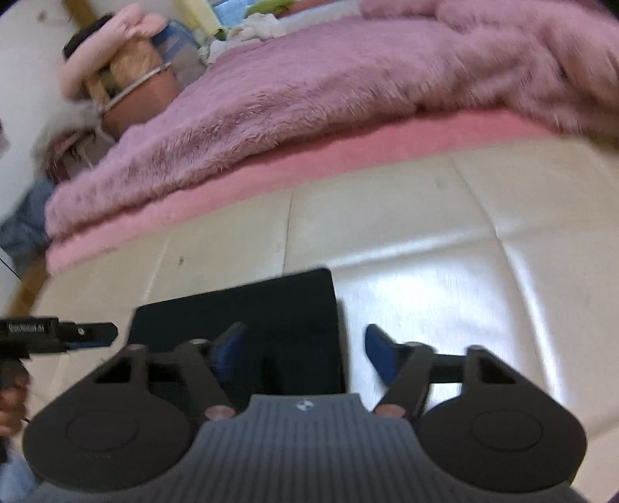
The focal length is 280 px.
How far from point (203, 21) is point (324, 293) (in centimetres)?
246.3

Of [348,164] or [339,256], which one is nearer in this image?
[339,256]

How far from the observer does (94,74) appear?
1286 millimetres

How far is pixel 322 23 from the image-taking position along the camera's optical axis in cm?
145.0

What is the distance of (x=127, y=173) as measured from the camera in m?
0.469

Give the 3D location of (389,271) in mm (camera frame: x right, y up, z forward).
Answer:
(69, -9, 236)

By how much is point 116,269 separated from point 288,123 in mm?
378

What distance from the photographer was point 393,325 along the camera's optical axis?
0.673ft

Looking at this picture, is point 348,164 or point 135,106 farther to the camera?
point 135,106

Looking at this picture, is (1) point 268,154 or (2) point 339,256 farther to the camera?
(1) point 268,154

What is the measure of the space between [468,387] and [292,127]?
39.0cm

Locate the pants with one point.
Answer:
(251, 309)

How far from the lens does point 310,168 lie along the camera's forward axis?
0.382m

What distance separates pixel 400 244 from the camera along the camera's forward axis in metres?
0.248

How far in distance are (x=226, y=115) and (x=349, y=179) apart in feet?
0.749

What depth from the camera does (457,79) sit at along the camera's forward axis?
0.304 meters

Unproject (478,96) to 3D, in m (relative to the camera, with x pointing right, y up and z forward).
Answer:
(0.242, 0.231, 0.309)

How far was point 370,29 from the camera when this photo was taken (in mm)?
822
